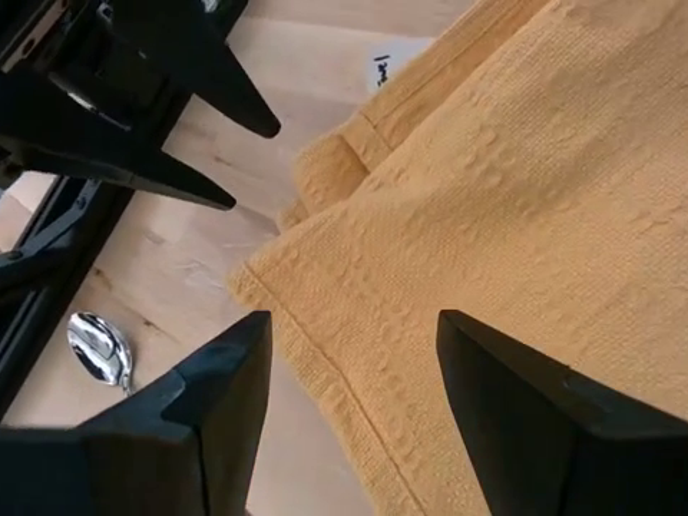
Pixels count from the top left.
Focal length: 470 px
How far does pixel (x=245, y=202) lie from the point of view of this shot in inches? Digits only.
Answer:
11.4
How far does pixel (x=463, y=56) lie from the point of view of this shot in inches? Digits only.
Answer:
8.0
How far does pixel (x=523, y=45) lie from the point of view of this shot in inches? Digits only.
Answer:
6.6
How far does pixel (x=95, y=250) lie from the point of view of this shot in inches? Digits only.
Answer:
13.2
How far does pixel (x=255, y=46) lie from the point of view of this shot in inches? Digits only.
Answer:
13.2
How far does pixel (x=205, y=373) lie from the point of view of this shot in inches? Digits only.
Answer:
2.8
